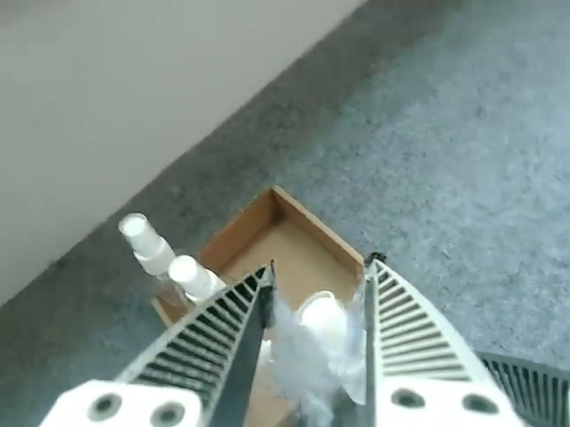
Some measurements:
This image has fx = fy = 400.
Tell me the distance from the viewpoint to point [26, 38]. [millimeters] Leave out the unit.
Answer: 320
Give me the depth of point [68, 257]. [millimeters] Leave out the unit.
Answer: 457
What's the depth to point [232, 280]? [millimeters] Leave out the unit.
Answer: 384
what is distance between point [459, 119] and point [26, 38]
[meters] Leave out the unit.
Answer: 0.394
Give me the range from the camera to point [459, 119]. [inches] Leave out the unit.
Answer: 16.0
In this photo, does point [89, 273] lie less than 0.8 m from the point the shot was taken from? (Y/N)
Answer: Y.
